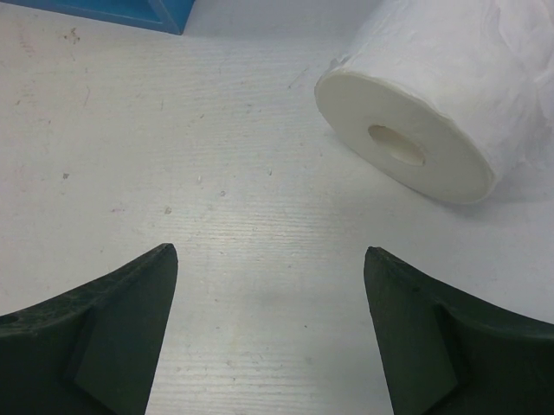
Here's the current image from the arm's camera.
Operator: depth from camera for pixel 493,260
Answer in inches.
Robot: Approx. 9.5 inches
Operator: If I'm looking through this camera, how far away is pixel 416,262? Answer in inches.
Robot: Approx. 9.7 inches
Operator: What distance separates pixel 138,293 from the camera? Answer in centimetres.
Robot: Approx. 10.7 centimetres
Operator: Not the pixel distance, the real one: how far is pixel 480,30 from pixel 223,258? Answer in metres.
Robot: Approx. 0.199 metres
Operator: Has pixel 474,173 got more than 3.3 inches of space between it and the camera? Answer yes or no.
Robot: Yes
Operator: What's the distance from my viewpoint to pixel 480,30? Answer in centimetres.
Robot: Approx. 15.8 centimetres
